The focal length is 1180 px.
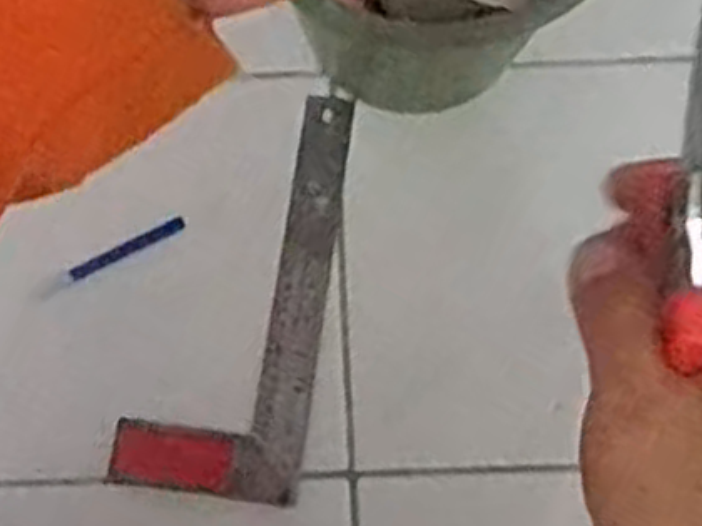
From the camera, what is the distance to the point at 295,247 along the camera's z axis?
816 millimetres

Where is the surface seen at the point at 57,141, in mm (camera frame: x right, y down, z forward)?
(-78, -32, 308)

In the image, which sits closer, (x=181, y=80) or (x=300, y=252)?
(x=181, y=80)

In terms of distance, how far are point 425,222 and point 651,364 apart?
1.710ft

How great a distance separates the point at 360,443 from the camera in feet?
2.537

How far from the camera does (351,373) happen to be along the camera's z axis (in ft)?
2.605

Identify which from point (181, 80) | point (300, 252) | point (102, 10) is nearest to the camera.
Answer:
point (102, 10)

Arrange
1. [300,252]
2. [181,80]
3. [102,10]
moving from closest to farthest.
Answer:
1. [102,10]
2. [181,80]
3. [300,252]

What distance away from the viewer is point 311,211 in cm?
82.5

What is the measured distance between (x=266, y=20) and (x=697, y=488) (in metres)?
0.616

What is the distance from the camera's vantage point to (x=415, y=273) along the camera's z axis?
2.707 feet

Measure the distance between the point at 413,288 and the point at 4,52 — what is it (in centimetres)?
55.9

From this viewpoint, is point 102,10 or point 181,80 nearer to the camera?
point 102,10

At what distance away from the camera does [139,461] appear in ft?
2.435

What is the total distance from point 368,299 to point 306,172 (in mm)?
101

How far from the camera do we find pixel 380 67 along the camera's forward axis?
86.2 centimetres

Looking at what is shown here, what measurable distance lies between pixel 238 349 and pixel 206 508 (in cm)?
11.6

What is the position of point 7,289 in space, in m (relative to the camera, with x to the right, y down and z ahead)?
(-0.239, 0.019, 0.799)

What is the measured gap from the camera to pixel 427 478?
0.769 meters

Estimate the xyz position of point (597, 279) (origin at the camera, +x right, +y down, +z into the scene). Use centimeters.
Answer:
(6.9, 0.5, 34.2)

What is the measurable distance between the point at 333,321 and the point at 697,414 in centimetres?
49.8

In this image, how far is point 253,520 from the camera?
2.421ft
